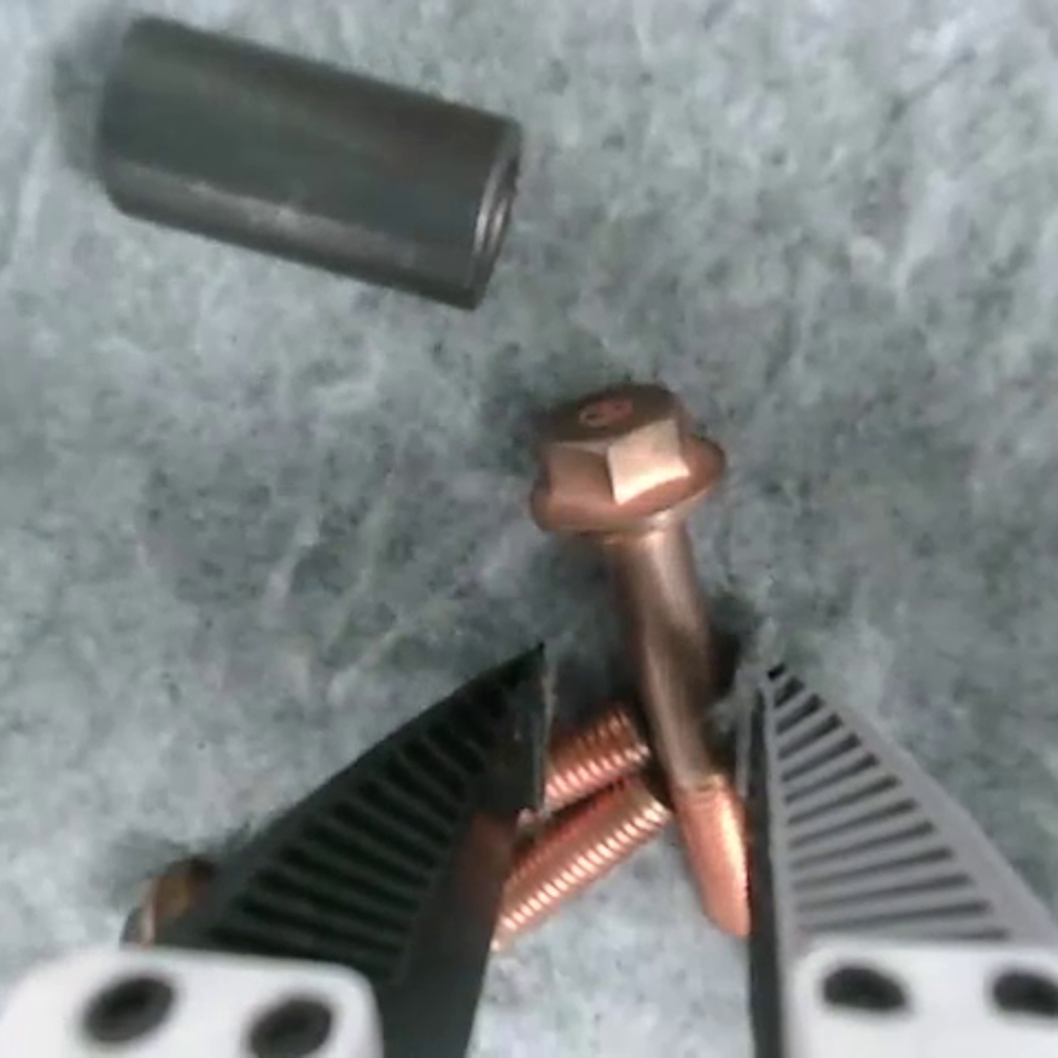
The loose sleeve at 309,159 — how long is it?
3.4 centimeters
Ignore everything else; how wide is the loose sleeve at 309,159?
1.6 centimeters
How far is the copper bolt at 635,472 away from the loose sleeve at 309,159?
3.9 centimeters
